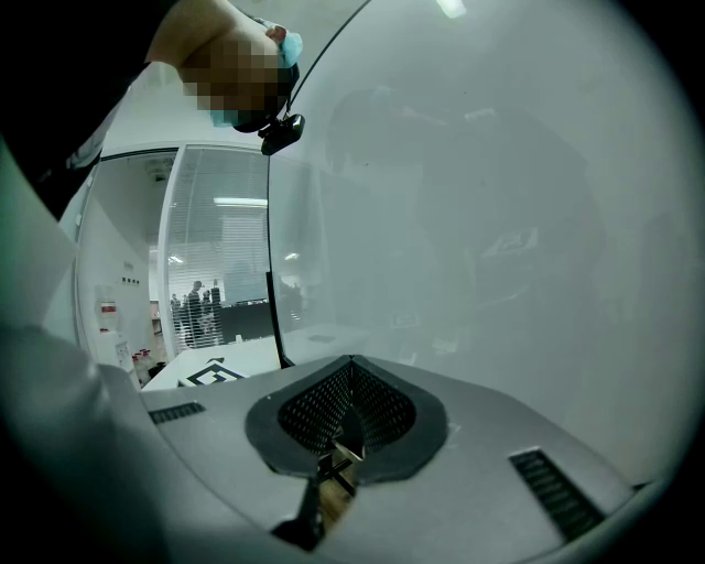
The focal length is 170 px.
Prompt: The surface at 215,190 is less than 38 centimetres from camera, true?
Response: no

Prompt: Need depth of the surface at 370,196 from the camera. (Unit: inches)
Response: 6.2

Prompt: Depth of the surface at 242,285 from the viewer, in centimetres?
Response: 104.2

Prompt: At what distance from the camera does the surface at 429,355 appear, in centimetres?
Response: 12.0

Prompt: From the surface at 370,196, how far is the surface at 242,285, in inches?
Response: 47.1

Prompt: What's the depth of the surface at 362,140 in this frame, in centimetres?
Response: 15.8

